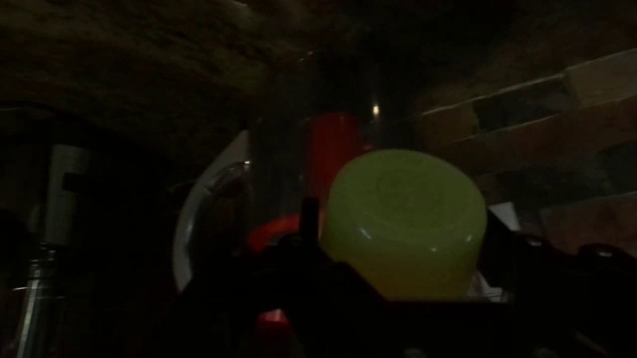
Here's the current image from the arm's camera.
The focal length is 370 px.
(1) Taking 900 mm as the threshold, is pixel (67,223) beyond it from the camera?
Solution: No
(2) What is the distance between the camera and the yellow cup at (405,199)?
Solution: 126 mm
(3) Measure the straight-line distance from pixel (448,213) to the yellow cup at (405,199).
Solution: 15 mm
